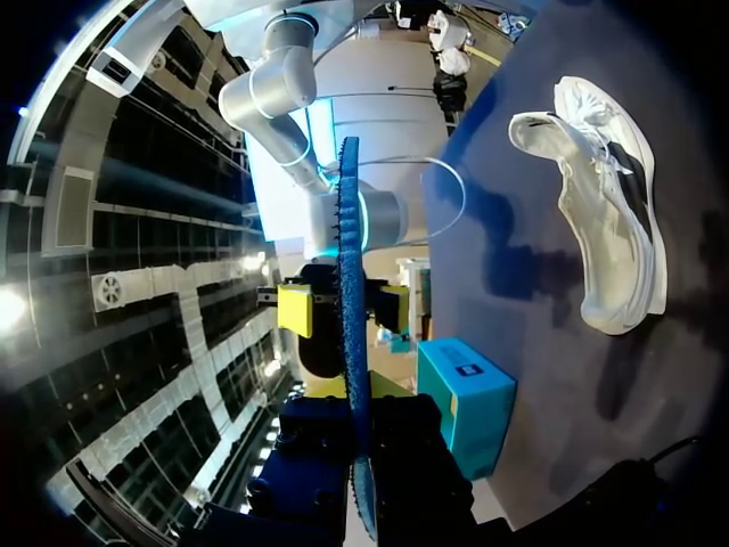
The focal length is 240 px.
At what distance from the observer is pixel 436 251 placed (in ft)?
3.010

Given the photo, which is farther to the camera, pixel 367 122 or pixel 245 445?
pixel 245 445

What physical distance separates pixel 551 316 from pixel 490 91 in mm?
468

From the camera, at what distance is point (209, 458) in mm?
3048

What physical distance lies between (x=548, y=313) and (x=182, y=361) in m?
4.946

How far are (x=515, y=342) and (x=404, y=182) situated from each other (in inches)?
78.50

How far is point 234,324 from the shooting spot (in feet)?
15.990

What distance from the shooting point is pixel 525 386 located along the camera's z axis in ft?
1.161

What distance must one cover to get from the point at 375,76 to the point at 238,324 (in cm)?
538.8

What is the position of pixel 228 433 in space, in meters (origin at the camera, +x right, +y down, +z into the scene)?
(-2.913, 3.354, 3.845)

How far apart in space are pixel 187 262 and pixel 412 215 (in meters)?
4.089

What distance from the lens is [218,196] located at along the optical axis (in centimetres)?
439.0

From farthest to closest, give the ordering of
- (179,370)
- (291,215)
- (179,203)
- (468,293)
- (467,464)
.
1. (179,203)
2. (179,370)
3. (291,215)
4. (468,293)
5. (467,464)

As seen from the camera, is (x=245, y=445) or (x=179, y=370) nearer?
(x=179, y=370)

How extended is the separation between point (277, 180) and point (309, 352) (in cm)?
168.0

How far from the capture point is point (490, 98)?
13.99 inches

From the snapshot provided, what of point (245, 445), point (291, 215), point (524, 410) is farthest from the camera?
point (245, 445)

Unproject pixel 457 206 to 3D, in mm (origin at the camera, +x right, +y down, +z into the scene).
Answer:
(288, -220, 668)

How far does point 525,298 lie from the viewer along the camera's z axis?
14.78 inches

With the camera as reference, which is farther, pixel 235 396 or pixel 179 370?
pixel 235 396

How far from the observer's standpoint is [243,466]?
3763 millimetres

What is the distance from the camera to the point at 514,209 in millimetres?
386

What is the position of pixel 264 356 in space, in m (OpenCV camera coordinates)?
(-2.597, 2.044, 5.824)
